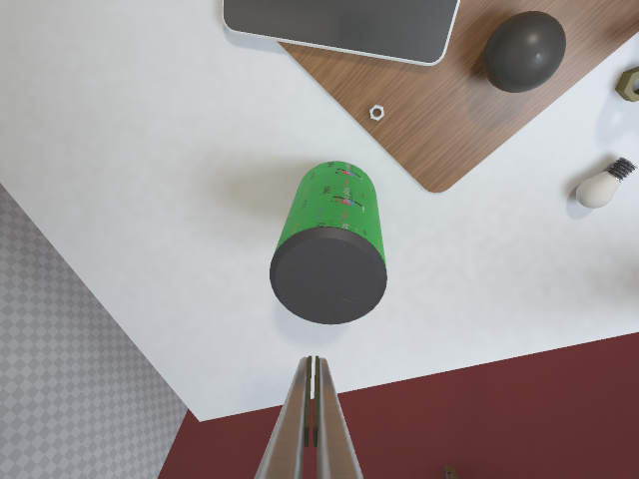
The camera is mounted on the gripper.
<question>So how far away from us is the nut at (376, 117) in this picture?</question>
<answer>269mm</answer>
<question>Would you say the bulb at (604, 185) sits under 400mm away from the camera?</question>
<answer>yes</answer>
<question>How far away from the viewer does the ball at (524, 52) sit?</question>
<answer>209mm</answer>
